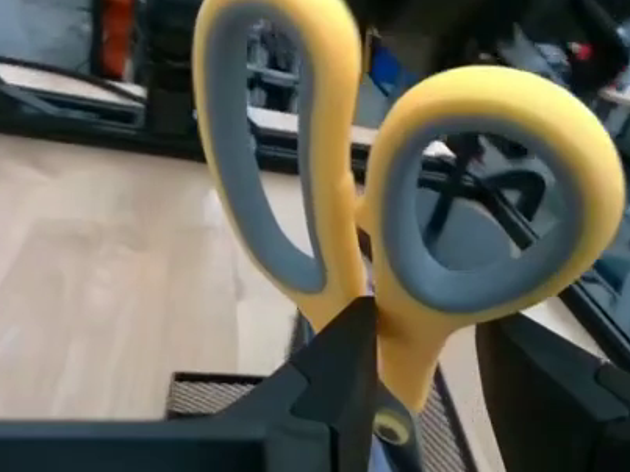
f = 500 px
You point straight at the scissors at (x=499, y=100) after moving 0 inches to the right and 2 inches up.
